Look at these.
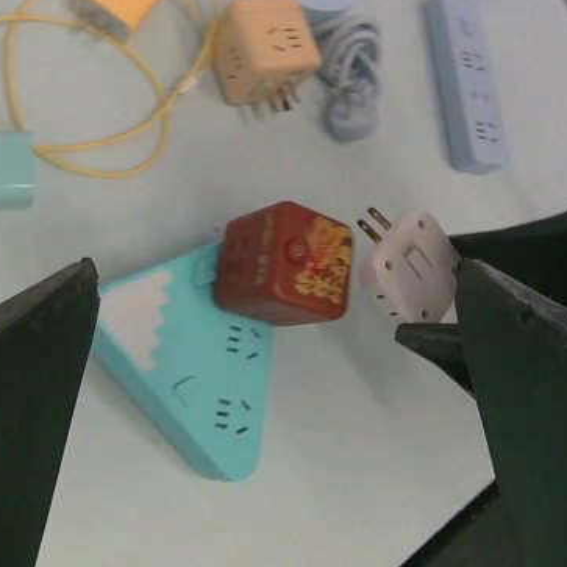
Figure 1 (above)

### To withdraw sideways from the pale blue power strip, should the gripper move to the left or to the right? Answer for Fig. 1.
right

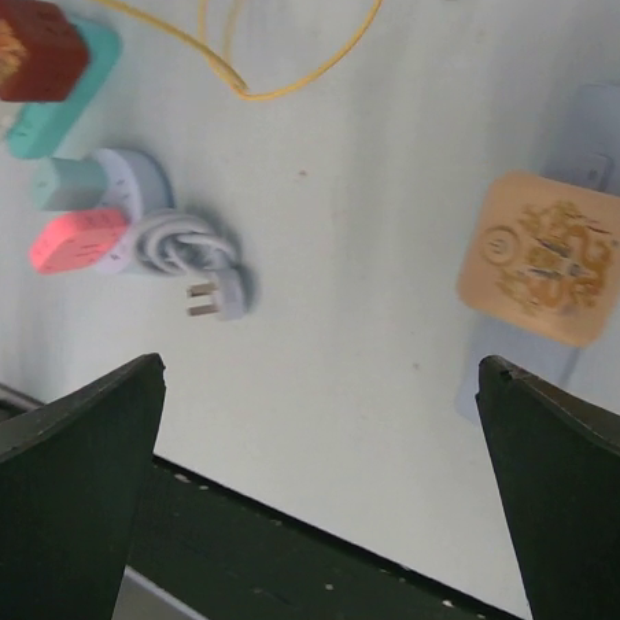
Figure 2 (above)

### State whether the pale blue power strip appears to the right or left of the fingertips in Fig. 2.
left

